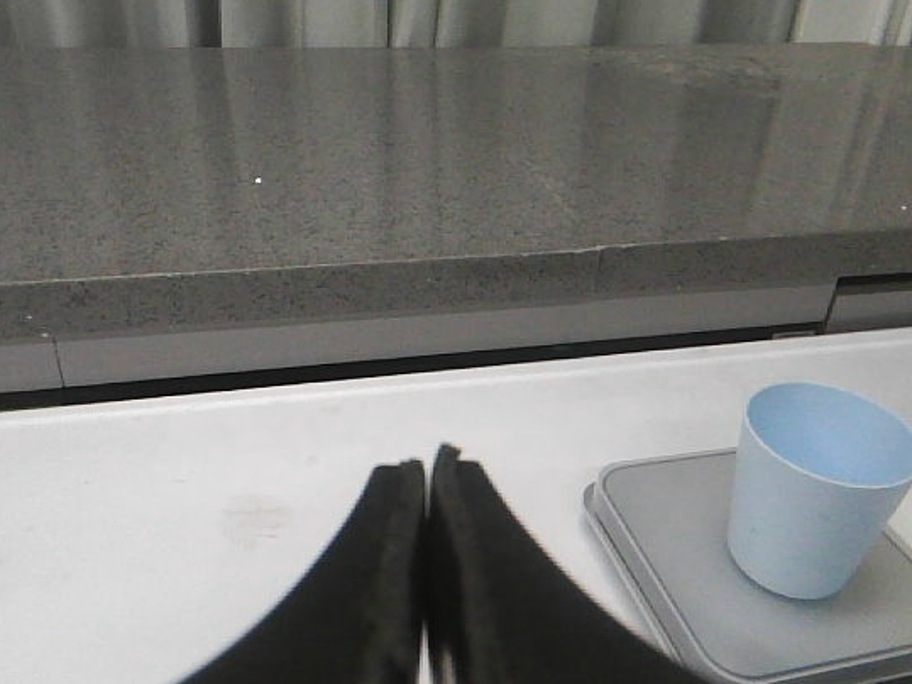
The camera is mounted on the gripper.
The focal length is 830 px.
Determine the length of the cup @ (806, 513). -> About 0.100 meters.
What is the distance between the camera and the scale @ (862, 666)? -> About 0.369 meters.
